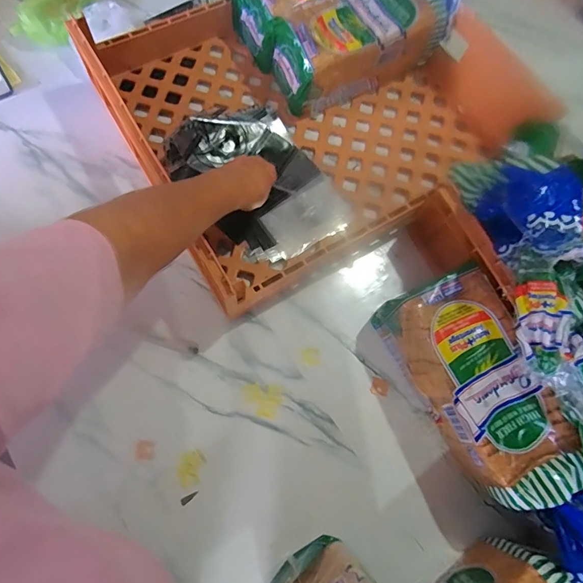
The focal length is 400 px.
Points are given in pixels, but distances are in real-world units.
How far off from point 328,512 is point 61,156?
676mm

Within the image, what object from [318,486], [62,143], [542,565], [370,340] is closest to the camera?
[542,565]

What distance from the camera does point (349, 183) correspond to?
0.664 m

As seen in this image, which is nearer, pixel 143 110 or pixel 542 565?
pixel 542 565

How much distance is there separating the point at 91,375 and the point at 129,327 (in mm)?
77

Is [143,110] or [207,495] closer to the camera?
[207,495]

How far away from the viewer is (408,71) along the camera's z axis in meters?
0.733

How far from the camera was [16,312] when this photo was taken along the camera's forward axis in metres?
0.206

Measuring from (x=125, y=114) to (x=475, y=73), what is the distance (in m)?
0.570

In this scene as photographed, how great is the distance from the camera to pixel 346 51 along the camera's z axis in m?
0.607

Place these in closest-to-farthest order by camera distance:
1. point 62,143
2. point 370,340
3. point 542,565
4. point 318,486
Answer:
point 542,565, point 318,486, point 370,340, point 62,143

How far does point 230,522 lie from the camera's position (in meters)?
0.496

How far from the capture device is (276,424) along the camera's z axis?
53.5 cm

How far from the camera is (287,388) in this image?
0.549m

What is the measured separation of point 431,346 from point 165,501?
1.218 ft

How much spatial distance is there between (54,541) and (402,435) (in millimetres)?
437

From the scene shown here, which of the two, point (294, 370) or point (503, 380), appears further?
point (294, 370)

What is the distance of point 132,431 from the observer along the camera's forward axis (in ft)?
1.657

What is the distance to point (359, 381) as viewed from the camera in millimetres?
562

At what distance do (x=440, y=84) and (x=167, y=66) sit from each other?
0.485 m

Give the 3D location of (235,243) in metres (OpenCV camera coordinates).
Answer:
(-0.083, -0.071, 0.587)

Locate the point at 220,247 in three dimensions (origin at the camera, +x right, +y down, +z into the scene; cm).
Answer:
(-10.5, -6.3, 57.9)

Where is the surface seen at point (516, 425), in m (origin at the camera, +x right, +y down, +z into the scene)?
(0.251, 0.150, 0.470)
